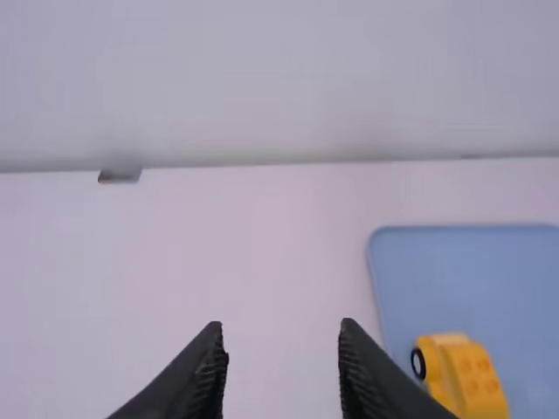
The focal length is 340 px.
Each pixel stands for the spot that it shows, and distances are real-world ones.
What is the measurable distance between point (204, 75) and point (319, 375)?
1.278ft

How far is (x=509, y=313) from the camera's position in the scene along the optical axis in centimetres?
37.5

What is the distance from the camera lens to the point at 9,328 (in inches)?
14.74

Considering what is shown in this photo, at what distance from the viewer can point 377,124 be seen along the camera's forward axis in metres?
0.516

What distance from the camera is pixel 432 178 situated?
20.51 inches

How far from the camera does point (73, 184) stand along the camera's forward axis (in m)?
0.525

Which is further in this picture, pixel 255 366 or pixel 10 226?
pixel 10 226

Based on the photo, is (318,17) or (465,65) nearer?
(318,17)

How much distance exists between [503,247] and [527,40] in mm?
263

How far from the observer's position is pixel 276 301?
39.2 centimetres

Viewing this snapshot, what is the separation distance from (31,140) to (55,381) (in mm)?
375

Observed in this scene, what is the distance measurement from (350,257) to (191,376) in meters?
0.381

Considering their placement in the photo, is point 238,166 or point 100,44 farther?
point 238,166

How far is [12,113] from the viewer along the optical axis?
1.608 ft

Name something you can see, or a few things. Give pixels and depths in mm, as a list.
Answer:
- blue tray [489,279]: 403 mm
- yellow taxi [469,378]: 279 mm

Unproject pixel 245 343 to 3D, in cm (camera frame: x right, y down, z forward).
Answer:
(-3.7, 13.7, 36.0)

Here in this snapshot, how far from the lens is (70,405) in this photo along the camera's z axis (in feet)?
1.062

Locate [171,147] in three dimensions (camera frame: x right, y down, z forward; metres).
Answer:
(-0.172, -0.104, 0.540)
